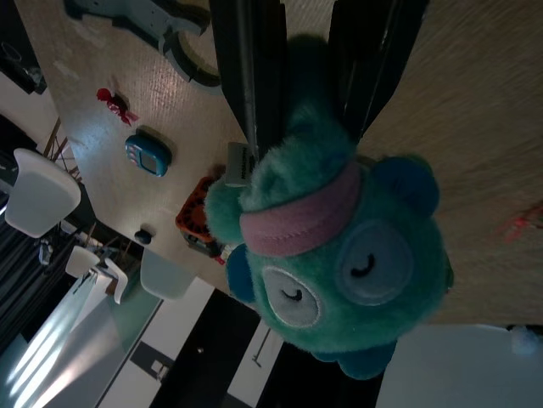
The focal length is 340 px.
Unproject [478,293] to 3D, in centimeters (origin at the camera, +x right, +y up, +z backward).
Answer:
(25.3, -10.5, -40.9)

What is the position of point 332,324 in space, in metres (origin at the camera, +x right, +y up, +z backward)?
(0.015, -0.028, -0.082)

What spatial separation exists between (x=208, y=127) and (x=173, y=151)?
0.347 feet

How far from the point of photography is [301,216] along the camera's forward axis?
6.8cm

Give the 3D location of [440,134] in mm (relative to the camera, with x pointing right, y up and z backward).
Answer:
(124, 54, -247)

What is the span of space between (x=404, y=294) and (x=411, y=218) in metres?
0.018

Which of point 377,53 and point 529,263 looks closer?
point 377,53

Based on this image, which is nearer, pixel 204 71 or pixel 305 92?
pixel 305 92

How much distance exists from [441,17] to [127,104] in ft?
1.138

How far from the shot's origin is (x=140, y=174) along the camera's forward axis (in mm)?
571

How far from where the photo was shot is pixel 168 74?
32.6cm

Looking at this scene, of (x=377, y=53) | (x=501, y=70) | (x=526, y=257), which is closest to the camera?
(x=377, y=53)

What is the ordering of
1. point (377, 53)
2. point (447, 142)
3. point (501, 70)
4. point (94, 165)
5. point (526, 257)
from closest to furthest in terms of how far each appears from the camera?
point (377, 53), point (501, 70), point (447, 142), point (526, 257), point (94, 165)

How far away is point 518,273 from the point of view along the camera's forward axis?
0.341 meters

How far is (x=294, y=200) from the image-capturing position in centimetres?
6.8

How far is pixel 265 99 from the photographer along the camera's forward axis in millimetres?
70

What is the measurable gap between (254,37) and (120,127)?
1.499ft

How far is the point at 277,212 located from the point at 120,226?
99.6cm

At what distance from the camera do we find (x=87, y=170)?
0.670 meters

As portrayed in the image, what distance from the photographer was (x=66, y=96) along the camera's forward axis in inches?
17.87

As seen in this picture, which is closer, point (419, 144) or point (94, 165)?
point (419, 144)

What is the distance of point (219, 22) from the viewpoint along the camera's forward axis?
0.064m

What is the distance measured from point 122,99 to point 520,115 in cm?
39.1
